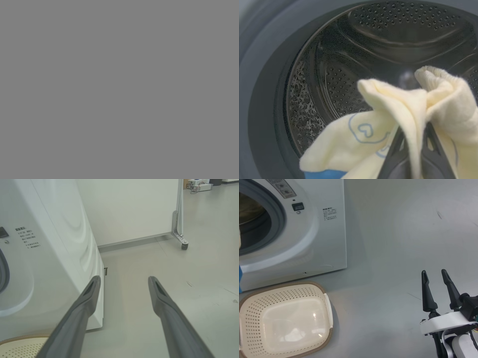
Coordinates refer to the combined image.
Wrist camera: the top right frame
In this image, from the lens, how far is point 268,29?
157 mm

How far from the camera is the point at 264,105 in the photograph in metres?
0.216

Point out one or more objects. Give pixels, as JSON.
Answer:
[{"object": "pale yellow garment", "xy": [452, 111]}, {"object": "steel drum", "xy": [404, 39]}]

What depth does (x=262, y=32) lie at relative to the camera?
15.9 cm

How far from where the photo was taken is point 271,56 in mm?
168

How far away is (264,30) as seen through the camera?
0.518 ft

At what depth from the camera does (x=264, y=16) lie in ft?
0.510

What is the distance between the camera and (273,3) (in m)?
0.150
